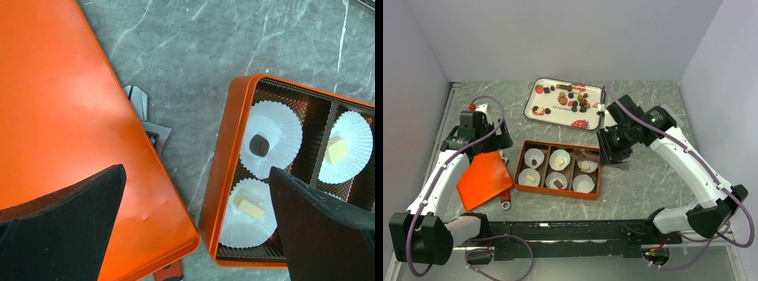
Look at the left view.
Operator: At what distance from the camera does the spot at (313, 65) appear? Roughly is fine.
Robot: ~30 cm.
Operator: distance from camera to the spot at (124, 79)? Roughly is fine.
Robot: ~26 cm.
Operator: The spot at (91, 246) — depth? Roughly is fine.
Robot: ~11 cm.
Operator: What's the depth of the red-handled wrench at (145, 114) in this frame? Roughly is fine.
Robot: ~26 cm.
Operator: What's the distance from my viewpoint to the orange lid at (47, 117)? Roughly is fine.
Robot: ~25 cm.
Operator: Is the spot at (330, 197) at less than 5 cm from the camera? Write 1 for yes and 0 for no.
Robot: 0
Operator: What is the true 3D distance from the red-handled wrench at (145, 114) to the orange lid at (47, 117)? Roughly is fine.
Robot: ~9 cm.
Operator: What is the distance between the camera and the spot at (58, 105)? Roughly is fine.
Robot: ~25 cm.
